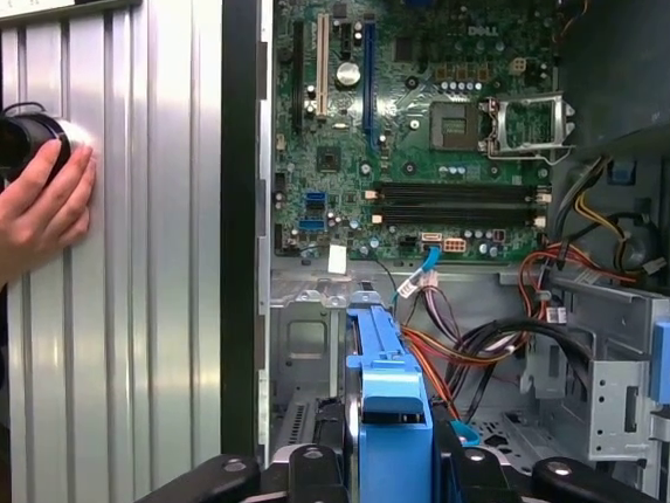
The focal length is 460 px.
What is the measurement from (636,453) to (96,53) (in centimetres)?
52.6

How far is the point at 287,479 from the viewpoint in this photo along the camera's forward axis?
0.107m

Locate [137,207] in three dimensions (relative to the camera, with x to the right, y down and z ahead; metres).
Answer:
(-0.183, -0.041, 0.432)

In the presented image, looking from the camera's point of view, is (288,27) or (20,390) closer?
(288,27)

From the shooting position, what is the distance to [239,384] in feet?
0.857

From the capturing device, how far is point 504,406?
0.434 m

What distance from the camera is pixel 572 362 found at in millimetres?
323

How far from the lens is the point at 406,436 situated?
0.435 feet

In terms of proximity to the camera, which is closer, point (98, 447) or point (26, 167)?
point (26, 167)

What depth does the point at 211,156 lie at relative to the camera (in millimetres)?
427

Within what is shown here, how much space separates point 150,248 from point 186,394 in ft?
0.464

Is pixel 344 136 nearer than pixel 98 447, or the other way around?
pixel 344 136

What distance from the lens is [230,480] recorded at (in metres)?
0.099

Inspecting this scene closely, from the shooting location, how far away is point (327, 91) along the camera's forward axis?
0.406 meters

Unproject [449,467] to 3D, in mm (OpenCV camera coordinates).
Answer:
(28, 53, 113)

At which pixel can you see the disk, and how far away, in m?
(388, 429), 0.133 m

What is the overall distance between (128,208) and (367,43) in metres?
0.263

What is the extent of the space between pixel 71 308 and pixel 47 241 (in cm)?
7.1
